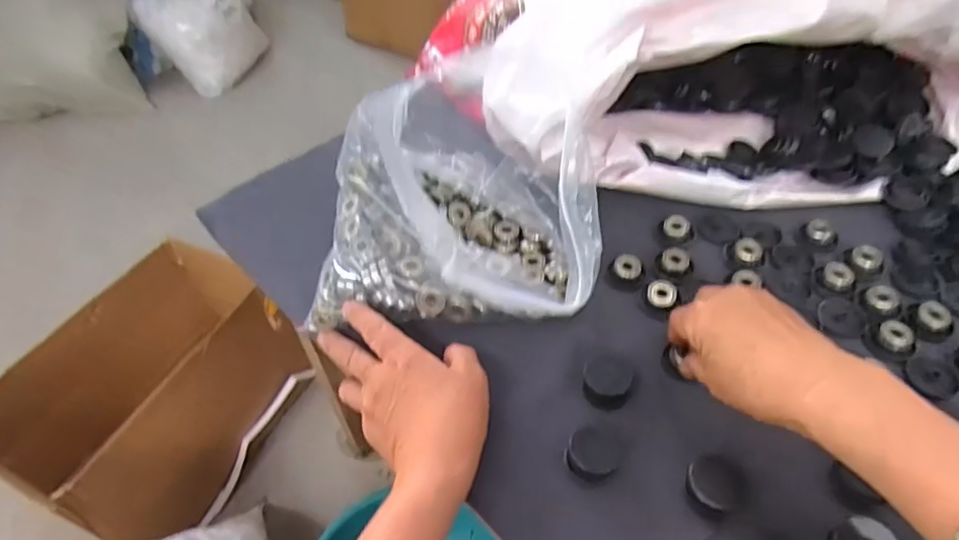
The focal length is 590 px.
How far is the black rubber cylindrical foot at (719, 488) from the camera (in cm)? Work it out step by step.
Edge pixels: (716, 454), (716, 515)
Actual size ≈ 3.8 cm
Apparent size = 515 - 454 = 61 px
Distance from the camera = focal length * actual size / apparent size = 590 * 3.8 / 61 = 36.8 cm
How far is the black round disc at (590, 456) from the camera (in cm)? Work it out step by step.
Edge pixels: (565, 452), (622, 452)
Actual size ≈ 3.6 cm
Apparent size = 622 - 565 = 57 px
Distance from the camera = focal length * actual size / apparent size = 590 * 3.6 / 57 = 37.3 cm
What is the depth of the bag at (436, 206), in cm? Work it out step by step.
Edge pixels: (335, 204), (597, 204)
Actual size ≈ 20.5 cm
Apparent size = 597 - 335 = 262 px
Distance from the camera = focal length * actual size / apparent size = 590 * 20.5 / 262 = 46.2 cm
